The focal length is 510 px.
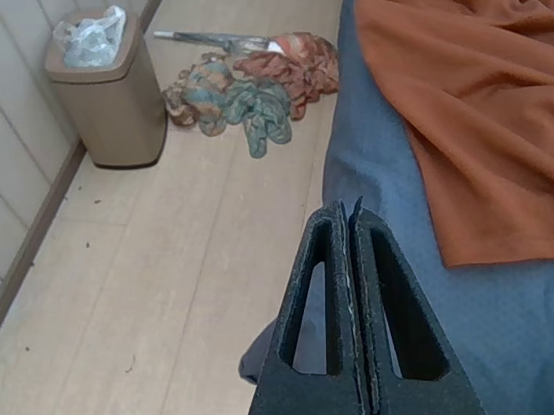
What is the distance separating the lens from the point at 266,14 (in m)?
1.742

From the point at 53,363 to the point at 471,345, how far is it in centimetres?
93.7

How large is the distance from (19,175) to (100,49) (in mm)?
336

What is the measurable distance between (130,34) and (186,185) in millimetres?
379

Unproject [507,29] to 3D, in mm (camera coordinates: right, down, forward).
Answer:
(258, -199, 573)

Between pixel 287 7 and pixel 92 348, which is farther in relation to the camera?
pixel 287 7

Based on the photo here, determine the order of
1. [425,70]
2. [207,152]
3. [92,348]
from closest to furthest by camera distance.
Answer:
[425,70] < [92,348] < [207,152]

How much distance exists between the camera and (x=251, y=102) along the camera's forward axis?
1446mm

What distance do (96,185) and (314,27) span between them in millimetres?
845

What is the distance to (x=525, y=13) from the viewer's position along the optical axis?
1.861 feet

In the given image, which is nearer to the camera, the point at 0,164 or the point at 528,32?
the point at 528,32

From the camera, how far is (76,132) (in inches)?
55.26

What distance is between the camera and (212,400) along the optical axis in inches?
39.25

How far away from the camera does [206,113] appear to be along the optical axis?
4.739ft

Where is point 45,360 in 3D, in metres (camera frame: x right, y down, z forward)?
(-0.485, 0.323, 1.084)

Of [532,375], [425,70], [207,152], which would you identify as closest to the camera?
[532,375]

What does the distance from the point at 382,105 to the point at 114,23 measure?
2.866 feet

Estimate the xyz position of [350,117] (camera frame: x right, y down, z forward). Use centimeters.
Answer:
(8.4, -10.2, 58.8)

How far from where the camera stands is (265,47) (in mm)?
1555

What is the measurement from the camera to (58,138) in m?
1.323

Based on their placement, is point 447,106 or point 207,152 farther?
point 207,152

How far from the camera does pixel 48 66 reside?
3.790 ft

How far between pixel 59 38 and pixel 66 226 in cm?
43.9
